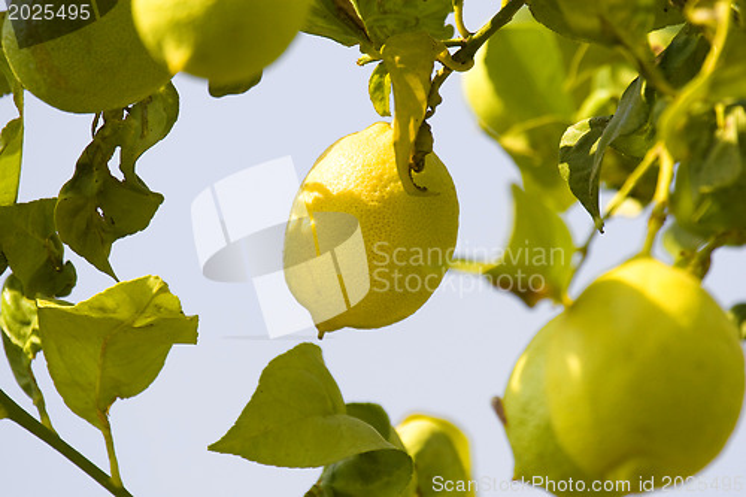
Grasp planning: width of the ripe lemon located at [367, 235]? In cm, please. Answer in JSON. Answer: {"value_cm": 6.5}
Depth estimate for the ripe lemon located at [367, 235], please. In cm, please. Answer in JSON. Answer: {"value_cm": 62.2}
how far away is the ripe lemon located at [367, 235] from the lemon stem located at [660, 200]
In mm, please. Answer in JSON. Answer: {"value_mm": 145}
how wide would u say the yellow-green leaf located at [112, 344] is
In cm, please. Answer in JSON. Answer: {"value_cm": 6.1}
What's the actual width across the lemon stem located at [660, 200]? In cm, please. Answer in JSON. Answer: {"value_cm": 0.4}
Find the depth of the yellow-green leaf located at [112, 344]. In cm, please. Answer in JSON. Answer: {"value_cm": 66.0}
